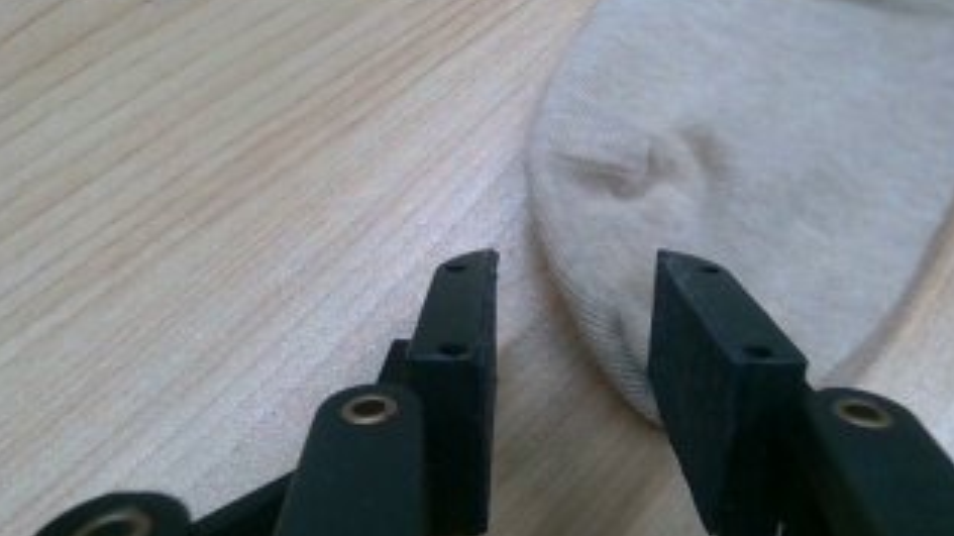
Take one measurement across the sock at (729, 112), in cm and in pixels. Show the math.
Real size ≈ 7.7 cm
Opposite edges: (574, 45), (946, 206)
Apparent size = √((946 − 574)² + (206 − 45)²) = 405 px
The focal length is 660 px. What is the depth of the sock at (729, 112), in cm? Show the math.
Distance from the camera = focal length × real size / apparent size = 660 × 7.7 / 405 = 12.5 cm
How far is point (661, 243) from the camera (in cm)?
10.8
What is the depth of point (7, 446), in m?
0.11
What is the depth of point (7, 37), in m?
0.15
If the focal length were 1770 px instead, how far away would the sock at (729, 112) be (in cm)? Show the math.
Distance from the camera = focal length × real size / apparent size = 1770 × 7.7 / 405 = 33.7 cm
